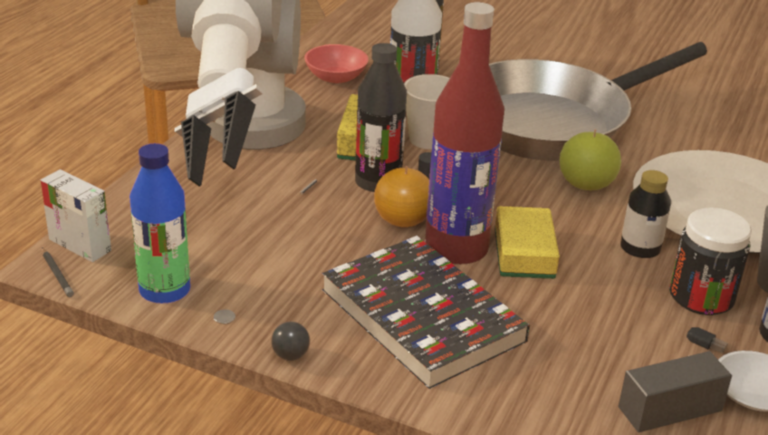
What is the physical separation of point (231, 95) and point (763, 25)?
107.8 cm

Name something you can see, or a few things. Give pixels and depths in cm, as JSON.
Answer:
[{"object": "pencil", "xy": [57, 273], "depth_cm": 124.1}, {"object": "bottle", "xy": [647, 216], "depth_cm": 129.4}]

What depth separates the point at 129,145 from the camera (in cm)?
298.6

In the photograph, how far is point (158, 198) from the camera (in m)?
1.149

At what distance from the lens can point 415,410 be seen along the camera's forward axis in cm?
109.7

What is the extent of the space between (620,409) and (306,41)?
896 mm

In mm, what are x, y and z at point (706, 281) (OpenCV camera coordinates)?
(348, 69, 1210)

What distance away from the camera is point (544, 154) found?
4.896 feet

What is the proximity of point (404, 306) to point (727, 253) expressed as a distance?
0.348 m

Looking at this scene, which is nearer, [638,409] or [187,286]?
[638,409]

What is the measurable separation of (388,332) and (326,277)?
116 millimetres

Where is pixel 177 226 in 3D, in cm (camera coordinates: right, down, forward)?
(-21.6, 0.9, 117.4)

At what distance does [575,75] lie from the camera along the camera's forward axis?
5.398ft

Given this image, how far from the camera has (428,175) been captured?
1400 millimetres

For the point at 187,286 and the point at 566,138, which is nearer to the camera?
the point at 187,286

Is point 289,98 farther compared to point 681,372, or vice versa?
point 289,98

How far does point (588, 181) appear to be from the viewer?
1413 mm

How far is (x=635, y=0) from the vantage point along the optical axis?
1980mm
